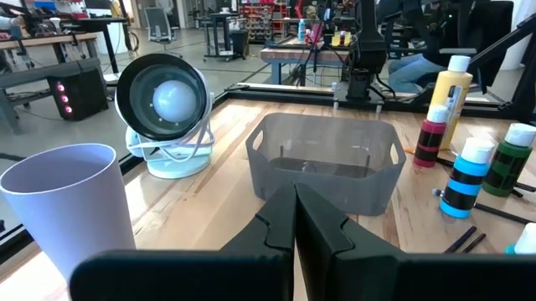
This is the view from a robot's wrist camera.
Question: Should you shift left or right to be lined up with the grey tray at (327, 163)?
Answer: right

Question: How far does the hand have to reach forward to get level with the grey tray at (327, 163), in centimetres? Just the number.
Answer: 33.4

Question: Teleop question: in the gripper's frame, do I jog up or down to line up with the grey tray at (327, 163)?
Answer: down

